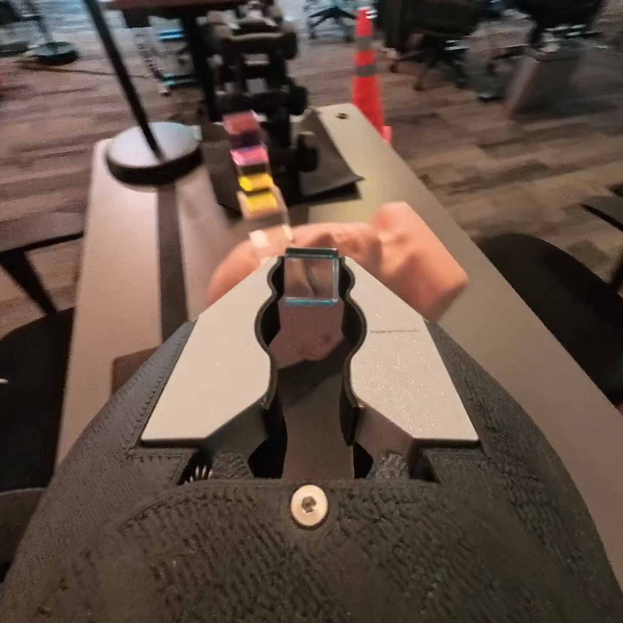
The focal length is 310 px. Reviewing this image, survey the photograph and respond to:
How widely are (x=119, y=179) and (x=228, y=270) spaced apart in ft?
1.932

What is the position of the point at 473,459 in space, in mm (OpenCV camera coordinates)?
(31, 28, 62)

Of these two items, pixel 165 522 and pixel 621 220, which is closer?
pixel 165 522

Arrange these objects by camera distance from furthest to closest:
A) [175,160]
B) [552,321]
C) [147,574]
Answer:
[552,321], [175,160], [147,574]

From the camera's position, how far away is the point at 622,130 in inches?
86.63

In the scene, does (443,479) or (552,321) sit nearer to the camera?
(443,479)

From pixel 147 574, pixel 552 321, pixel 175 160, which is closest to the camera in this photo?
pixel 147 574

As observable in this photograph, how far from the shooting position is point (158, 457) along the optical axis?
0.207 feet

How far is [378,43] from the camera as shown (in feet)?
10.200

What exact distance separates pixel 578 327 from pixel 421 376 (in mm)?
975

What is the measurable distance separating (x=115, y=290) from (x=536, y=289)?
1.022 m

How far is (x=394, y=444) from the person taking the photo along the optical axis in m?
0.068

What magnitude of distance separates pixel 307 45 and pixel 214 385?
13.549 ft

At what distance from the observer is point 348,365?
8.2 centimetres

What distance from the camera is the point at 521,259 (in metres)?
0.923

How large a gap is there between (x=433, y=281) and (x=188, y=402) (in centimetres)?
38.8

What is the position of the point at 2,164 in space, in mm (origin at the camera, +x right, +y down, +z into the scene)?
(-1941, -933, 1904)

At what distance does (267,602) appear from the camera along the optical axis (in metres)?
0.044

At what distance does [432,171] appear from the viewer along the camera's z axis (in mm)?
1898

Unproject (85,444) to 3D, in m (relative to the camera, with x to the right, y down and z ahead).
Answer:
(-0.046, 0.026, 0.065)

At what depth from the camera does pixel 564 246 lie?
5.155 ft

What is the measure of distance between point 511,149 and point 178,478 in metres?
2.669
